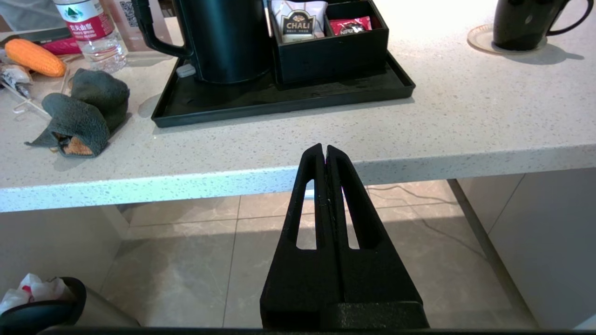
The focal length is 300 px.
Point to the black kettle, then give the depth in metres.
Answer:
(224,37), 0.432 metres

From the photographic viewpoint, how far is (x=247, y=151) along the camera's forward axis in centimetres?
35.9

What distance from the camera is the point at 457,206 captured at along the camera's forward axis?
1.327 meters

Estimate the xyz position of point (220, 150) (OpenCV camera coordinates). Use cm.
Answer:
(-9.4, -2.2, 36.4)

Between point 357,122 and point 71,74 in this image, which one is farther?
point 71,74

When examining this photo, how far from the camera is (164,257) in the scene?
51.64 inches

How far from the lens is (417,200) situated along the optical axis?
4.489ft

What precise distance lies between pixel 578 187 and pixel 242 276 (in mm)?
1105

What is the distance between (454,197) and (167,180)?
1322 mm

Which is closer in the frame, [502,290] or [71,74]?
[71,74]

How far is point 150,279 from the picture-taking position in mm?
1247

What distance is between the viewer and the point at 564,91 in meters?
0.409

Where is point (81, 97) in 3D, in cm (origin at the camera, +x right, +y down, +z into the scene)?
(-26.9, -8.7, 37.6)

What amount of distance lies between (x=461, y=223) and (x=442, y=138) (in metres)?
1.070

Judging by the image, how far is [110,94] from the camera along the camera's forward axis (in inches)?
15.36

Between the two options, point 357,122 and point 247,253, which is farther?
point 247,253

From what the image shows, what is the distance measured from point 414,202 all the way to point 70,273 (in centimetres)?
136.9

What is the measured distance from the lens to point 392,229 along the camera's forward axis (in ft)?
4.185
